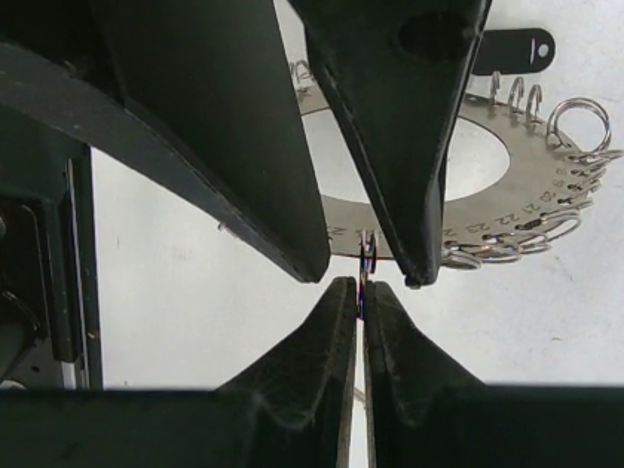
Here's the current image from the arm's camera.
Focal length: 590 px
**what depth is the surface at column 12, row 381 at
A rough figure will do.**
464 millimetres.

**How far away does the surface at column 444, row 323 sit from the point where this was shot? A rough figure will do.**
387 millimetres.

**The surface at column 5, row 219 further away than the surface at column 544, row 37?**
Yes.

**Of the surface at column 419, row 268 and the surface at column 204, row 176, which lies nearer to the camera?**
The surface at column 204, row 176.

**How far is the surface at column 5, row 219 away from the surface at column 444, row 323? A rough figure will do.**
293 millimetres.

**depth from camera for the surface at column 231, row 208
A rough figure will do.**
102 millimetres.

**Calculate the distance from the surface at column 12, row 381 to the surface at column 231, row 208. A rough figure will do.**
434 millimetres.

